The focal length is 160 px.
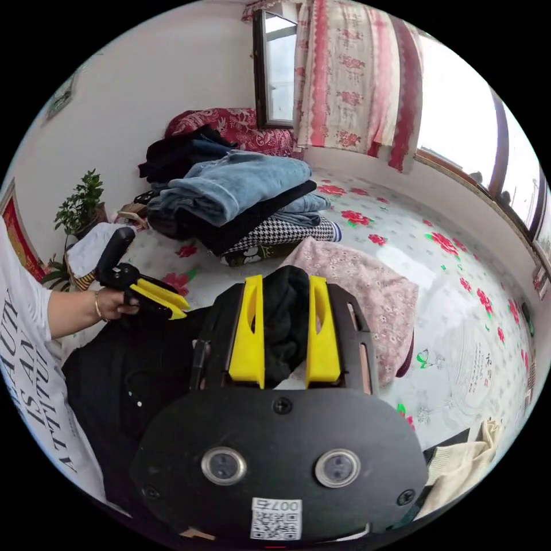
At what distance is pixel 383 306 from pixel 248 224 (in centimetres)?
30.1

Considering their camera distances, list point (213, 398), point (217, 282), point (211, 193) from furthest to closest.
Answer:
point (217, 282) > point (211, 193) > point (213, 398)

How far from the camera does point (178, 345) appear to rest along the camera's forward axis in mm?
284

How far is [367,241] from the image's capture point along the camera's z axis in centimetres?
54.8

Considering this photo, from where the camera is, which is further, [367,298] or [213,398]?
[367,298]

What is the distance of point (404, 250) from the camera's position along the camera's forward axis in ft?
1.681

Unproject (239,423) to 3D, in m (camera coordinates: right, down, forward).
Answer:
(-0.012, 0.045, 0.039)

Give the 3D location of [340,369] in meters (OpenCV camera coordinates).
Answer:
(0.027, 0.037, 0.059)

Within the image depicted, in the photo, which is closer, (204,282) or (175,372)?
(175,372)

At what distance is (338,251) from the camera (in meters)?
0.344

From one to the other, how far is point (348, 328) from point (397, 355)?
214 millimetres

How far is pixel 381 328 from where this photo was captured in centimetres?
22.3

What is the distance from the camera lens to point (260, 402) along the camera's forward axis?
4.5cm

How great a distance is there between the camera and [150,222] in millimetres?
617

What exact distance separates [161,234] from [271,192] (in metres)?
0.654

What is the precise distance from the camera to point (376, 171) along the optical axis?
0.943m

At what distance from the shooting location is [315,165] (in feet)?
4.207

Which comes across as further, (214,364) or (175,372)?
(175,372)

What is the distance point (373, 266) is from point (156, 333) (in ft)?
1.661

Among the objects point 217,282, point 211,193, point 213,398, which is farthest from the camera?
point 217,282

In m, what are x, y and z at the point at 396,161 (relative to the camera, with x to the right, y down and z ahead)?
(0.830, -0.829, 0.731)

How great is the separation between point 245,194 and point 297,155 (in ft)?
4.836

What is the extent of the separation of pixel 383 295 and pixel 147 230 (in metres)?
1.012
